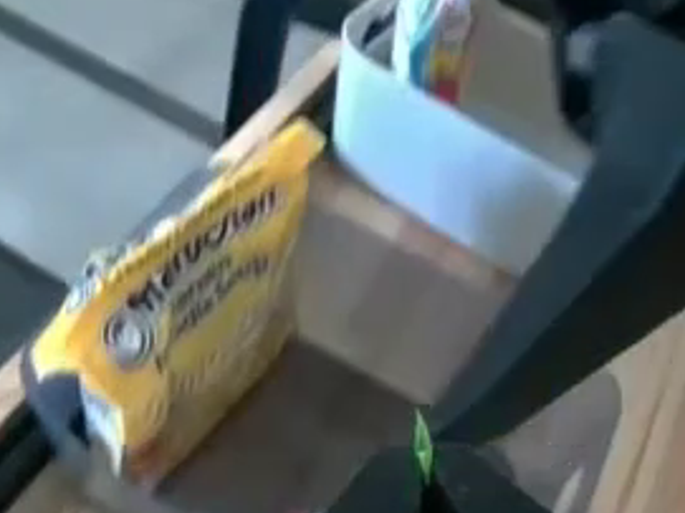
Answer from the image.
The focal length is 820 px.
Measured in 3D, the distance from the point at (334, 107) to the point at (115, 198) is 113.2 centimeters.
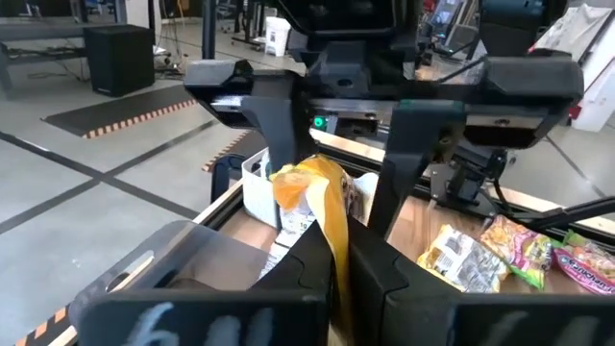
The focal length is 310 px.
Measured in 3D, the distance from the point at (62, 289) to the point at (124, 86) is 226.0 centimeters.
